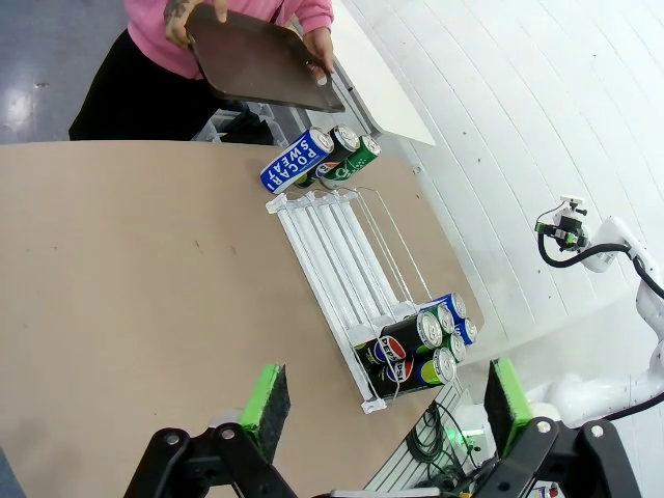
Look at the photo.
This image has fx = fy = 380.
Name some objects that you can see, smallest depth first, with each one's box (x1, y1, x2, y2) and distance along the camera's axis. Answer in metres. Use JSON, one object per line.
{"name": "blue pocari sweat can", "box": [260, 127, 334, 194], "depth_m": 0.559}
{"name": "green soda can", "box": [443, 334, 466, 363], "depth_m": 0.573}
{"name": "blue pocari sweat can", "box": [454, 319, 477, 345], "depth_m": 0.629}
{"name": "blue pocari sweat can", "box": [420, 293, 468, 324], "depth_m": 0.640}
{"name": "green soda can", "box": [322, 135, 381, 189], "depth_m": 0.676}
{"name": "white wire can rack", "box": [267, 188, 433, 414], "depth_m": 0.689}

